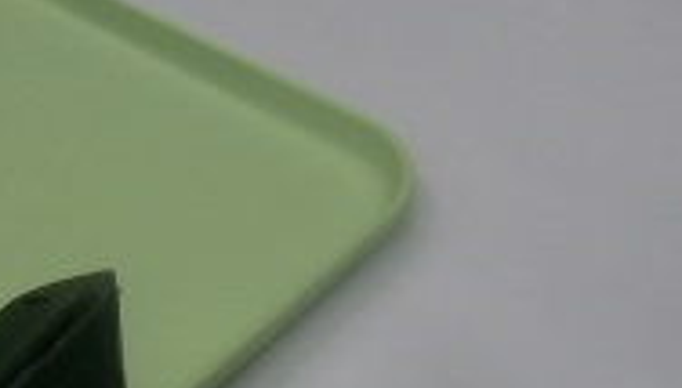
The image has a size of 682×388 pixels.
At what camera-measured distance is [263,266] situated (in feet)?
0.709

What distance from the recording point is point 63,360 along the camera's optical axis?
0.074 meters

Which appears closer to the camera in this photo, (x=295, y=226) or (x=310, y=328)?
(x=310, y=328)

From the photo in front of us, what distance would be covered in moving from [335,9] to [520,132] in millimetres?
103

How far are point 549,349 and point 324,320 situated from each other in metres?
0.059

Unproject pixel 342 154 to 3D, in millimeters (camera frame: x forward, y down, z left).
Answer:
(253, -12, -1)

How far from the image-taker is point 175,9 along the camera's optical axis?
0.330 meters

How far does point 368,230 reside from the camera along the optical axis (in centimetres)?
21.8

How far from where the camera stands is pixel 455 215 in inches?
9.49

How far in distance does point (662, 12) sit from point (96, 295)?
333 mm

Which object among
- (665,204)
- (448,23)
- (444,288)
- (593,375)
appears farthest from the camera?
(448,23)

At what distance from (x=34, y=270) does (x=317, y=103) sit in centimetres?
10.2

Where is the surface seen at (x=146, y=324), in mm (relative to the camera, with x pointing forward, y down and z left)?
(198, 33, 49)

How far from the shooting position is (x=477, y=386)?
0.192m

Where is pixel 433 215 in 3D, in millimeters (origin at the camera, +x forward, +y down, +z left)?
(240, 7, -28)

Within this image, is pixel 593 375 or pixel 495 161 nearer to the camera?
pixel 593 375

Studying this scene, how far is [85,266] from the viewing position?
212mm

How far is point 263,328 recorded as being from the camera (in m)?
0.189

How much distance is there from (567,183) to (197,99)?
12.7cm

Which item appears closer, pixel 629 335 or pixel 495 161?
pixel 629 335

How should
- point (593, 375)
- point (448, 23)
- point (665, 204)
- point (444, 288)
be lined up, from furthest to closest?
1. point (448, 23)
2. point (665, 204)
3. point (444, 288)
4. point (593, 375)

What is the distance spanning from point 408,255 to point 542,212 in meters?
0.049

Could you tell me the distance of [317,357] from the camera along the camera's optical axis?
7.70 inches
